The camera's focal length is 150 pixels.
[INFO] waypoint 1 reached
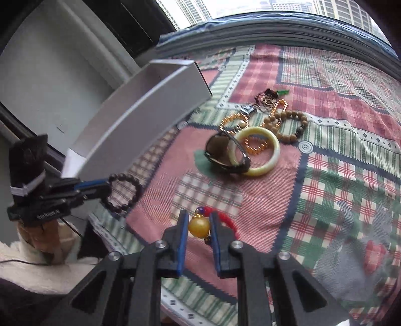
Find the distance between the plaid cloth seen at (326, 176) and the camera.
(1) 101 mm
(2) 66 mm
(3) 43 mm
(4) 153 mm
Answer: 4
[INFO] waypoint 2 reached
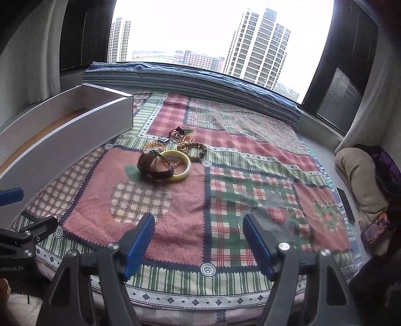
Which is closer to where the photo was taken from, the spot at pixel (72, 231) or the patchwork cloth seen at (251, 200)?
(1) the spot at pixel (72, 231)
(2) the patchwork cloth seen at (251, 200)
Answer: 1
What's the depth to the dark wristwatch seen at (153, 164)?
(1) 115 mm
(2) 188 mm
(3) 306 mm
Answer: 3
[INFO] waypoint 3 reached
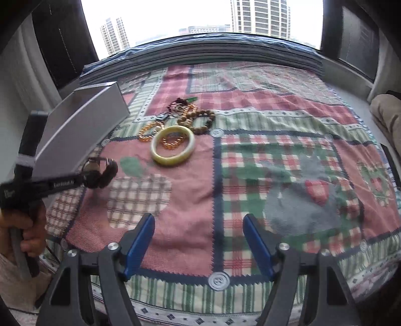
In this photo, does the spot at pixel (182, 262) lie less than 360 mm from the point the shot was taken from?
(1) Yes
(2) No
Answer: 1
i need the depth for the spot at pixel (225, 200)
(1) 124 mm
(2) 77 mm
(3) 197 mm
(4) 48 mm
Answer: 3
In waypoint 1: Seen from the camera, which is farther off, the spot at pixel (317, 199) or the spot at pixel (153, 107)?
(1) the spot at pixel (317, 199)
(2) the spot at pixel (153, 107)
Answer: 2
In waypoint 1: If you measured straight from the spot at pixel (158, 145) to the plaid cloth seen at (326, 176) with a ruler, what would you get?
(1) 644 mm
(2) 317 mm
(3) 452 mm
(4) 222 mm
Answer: 2
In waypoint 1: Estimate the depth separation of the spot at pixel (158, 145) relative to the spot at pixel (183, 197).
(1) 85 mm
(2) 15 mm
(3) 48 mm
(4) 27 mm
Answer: 1
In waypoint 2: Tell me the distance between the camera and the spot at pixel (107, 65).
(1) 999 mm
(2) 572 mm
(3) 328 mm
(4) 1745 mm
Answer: 2
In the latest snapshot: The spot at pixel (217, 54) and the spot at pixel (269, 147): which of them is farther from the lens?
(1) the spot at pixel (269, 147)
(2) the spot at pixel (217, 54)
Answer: 2
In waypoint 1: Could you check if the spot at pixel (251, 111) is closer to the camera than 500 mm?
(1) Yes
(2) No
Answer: 1
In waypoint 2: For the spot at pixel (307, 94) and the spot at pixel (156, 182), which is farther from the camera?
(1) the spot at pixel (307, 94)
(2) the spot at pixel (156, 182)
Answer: 1
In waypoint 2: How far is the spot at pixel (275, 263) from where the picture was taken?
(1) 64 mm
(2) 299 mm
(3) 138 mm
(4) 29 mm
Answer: 1
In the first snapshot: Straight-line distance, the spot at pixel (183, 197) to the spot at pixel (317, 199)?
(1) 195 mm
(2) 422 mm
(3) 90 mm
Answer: 1
